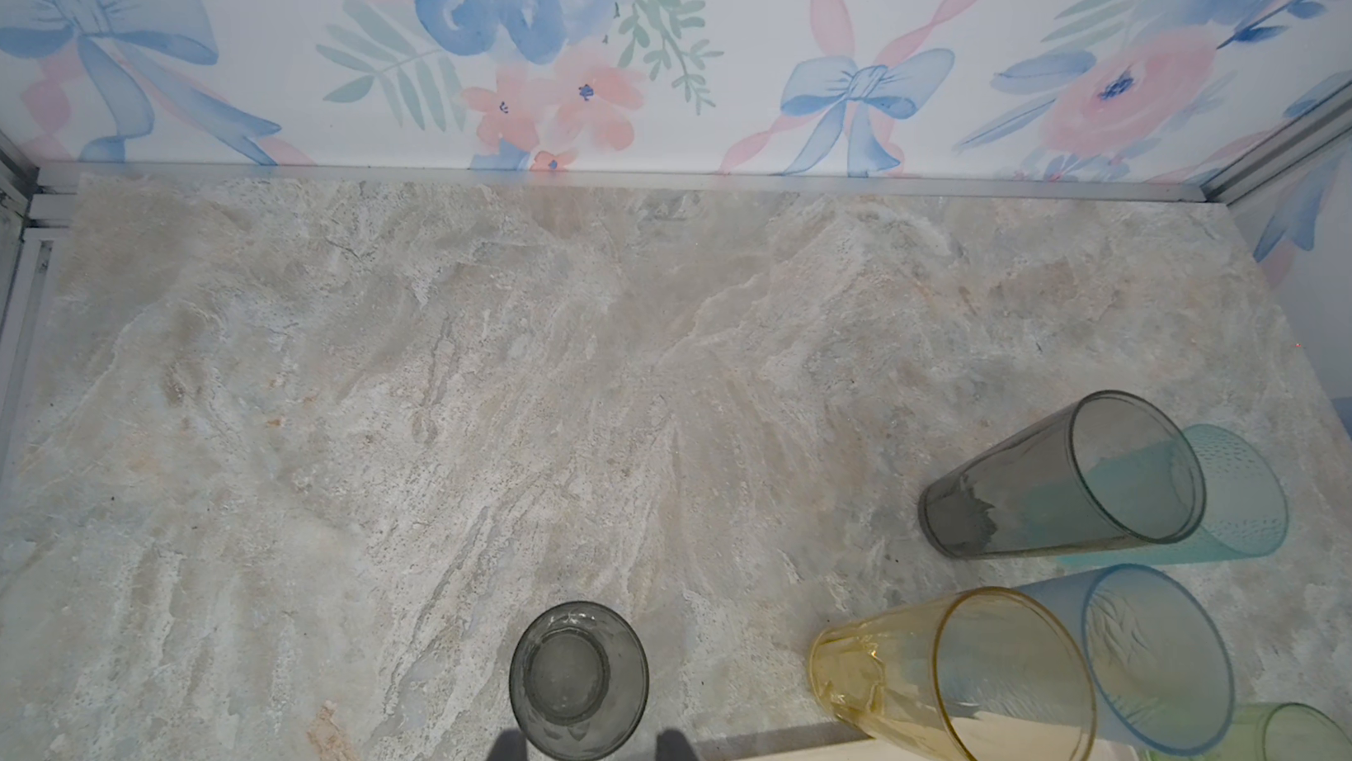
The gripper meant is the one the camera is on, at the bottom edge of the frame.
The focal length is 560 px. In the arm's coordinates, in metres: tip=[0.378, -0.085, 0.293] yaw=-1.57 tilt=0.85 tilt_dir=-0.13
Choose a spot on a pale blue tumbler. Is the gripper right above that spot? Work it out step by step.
Pale blue tumbler: at (1173, 659)
Going straight down, the gripper lands at: (535, 692)
Error right in the picture ≈ 0.336 m
Error up in the picture ≈ 0.016 m
Picture right, in the arm's axes = (cos(yaw), sin(yaw)) = (cos(-1.57), sin(-1.57)) = (0.001, -1.000)
Picture up, in the arm's axes = (-sin(yaw), cos(yaw)) = (1.000, 0.001)
Move = error right * picture right + error up * picture up = 0.336 * (0.001, -1.000) + 0.016 * (1.000, 0.001) = (0.016, -0.336) m
Target = tip + move = (0.378, -0.085) + (0.016, -0.336) = (0.394, -0.421) m
Distance to move = sqrt(0.016^2 + (-0.336)^2) = 0.336 m
Lined up (within 0.02 m)? 0.336 >= 0.02, so no
